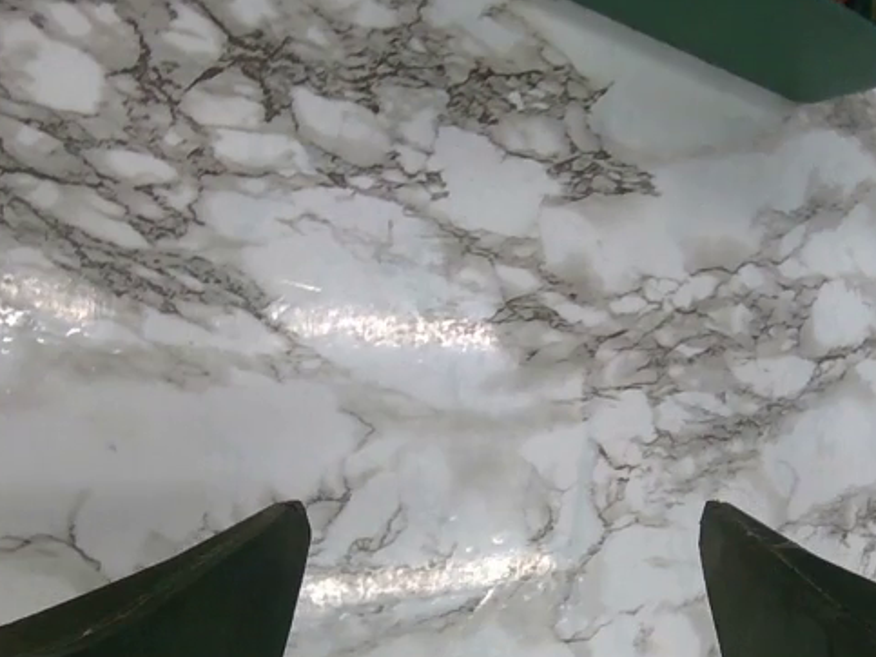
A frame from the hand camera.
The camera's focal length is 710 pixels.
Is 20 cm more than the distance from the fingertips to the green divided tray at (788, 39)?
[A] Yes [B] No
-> [B]
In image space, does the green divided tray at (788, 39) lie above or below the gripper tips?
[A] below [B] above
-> [B]
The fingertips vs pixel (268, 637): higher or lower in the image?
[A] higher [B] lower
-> [A]
